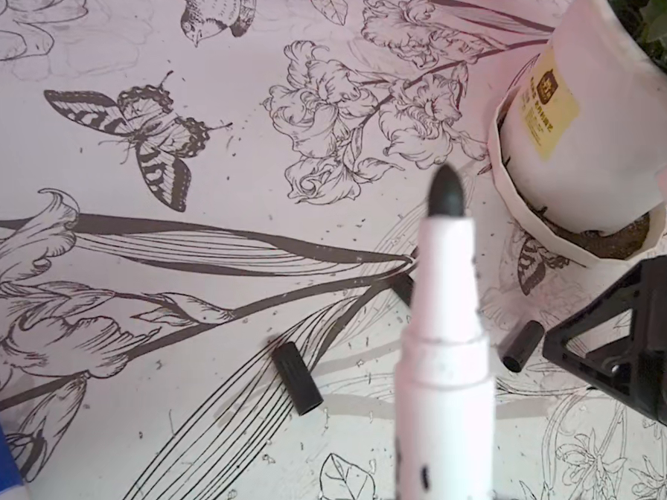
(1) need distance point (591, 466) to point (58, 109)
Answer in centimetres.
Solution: 36.7 centimetres
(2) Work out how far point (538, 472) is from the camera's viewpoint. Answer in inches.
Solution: 10.9 inches
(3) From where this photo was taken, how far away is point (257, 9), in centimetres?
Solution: 38.8 centimetres
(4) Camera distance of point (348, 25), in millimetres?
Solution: 404 millimetres
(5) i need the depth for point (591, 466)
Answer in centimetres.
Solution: 28.5 centimetres
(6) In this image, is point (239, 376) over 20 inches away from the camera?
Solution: no
